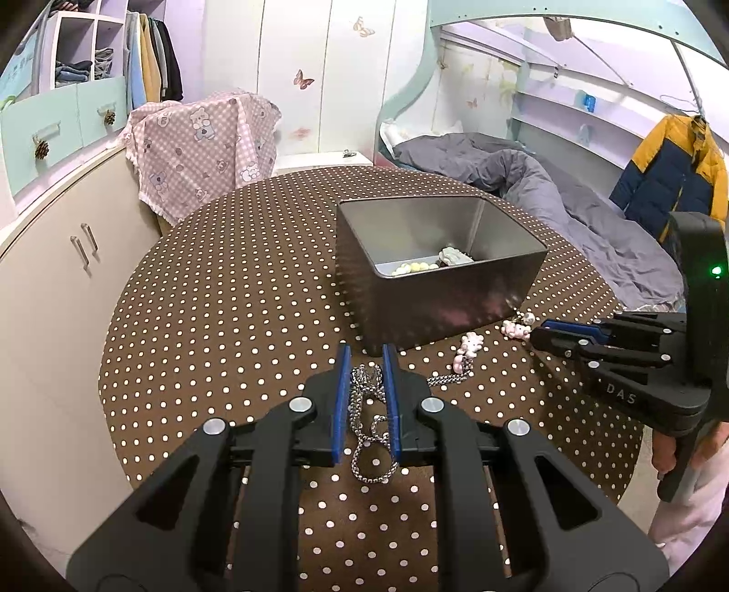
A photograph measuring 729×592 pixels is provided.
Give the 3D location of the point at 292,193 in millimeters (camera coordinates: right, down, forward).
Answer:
(-100, -122, 367)

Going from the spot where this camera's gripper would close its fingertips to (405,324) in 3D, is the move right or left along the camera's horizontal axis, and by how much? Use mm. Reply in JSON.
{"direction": "right", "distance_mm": 24}

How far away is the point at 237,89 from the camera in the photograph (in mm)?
1212

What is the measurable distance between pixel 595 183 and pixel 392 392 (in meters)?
1.937

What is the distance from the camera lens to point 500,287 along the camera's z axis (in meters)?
0.179

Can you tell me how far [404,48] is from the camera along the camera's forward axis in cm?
129.4

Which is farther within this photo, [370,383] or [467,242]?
[467,242]

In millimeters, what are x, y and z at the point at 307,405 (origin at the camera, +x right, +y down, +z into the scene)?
(-16, 35, 73)

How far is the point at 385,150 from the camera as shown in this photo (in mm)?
1583

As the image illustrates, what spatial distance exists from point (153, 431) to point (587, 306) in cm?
38.9

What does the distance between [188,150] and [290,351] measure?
101.0 centimetres

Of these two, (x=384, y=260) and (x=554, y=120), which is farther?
(x=554, y=120)

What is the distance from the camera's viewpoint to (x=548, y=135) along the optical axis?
1500 millimetres

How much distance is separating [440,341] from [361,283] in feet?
0.246

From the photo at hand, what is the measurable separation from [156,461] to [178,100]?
1.616 meters

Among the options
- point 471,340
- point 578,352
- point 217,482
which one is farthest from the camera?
point 471,340

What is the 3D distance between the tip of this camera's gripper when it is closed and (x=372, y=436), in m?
0.051

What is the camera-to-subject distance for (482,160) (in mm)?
1172

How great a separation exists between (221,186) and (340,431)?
1077 mm

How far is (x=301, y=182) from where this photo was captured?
403 millimetres

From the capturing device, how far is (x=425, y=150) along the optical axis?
4.588 feet

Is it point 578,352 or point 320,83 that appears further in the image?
point 320,83

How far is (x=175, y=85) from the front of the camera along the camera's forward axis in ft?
3.007

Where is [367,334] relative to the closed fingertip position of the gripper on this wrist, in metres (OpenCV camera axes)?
(0.002, -0.002, 0.043)

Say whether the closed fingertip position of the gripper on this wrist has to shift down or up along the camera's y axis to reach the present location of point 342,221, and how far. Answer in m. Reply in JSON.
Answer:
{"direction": "up", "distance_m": 0.076}

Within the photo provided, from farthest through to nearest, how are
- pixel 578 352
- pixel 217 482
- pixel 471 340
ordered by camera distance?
pixel 471 340 → pixel 578 352 → pixel 217 482

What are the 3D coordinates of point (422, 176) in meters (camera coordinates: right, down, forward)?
(0.097, -0.179, 0.448)
